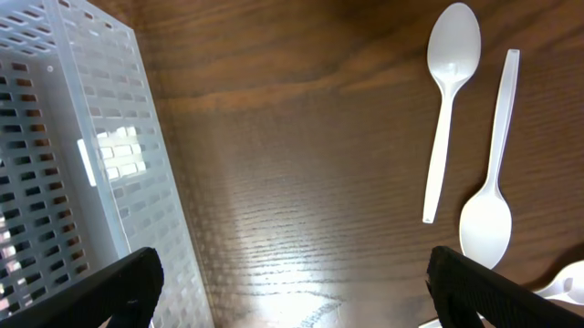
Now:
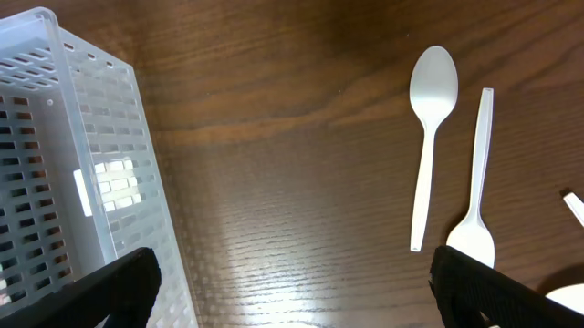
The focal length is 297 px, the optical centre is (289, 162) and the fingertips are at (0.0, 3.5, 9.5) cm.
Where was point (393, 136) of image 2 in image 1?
[408, 102]
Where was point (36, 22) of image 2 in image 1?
out of view
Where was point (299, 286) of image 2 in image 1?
[307, 257]
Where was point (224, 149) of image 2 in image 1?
[230, 117]
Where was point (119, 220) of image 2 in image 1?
[123, 187]
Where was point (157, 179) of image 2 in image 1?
[162, 149]
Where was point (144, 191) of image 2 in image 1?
[149, 160]
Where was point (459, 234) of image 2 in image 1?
[474, 206]
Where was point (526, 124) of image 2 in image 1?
[554, 88]
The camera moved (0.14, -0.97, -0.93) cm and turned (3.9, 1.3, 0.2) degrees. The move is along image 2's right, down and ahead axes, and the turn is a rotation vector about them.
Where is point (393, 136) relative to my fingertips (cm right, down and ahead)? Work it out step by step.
Match in image 1: (408, 102)
Lens distortion: small
Without the rotation = (408, 102) rotated by (-3.9, -1.3, -0.2) degrees = (399, 123)
Disparity in y = 123 - 136 = -13 px
Pixels from centre = 123 - 162 = -39 px
Depth = (focal length * move down - pixels from centre * move ahead) / disparity = (297 * (-0.97) - (-39) * (-0.93)) / (-13) = (-288.09 - 36.27) / (-13) = -324.36 / (-13) = 25.0 cm
Right of the camera = (x - centre x) * depth / focal length = (393 - 289) * 25.0 / 297 = 8.8 cm
Down from the camera = (y - centre y) * depth / focal length = (136 - 162) * 25.0 / 297 = -2.2 cm
From the fingertips = (right, down, depth) - fingertips = (8.8, -2.2, 25.0) - (0.0, 3.5, 9.5) = (8.8, -5.7, 15.5) cm
Would closing now pinch that exact spot? no
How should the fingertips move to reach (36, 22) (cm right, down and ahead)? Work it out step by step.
Match in image 1: out of view, so can't triangulate
Estimated depth ≈ 18.0 cm
Right of the camera ≈ -15.5 cm
Down from the camera ≈ -8.6 cm
From the fingertips = (right, down, depth) - fingertips = (-15.5, -8.6, 18.0) - (0.0, 3.5, 9.5) = (-15.5, -12.1, 8.5) cm
Would closing now pinch that exact spot? no
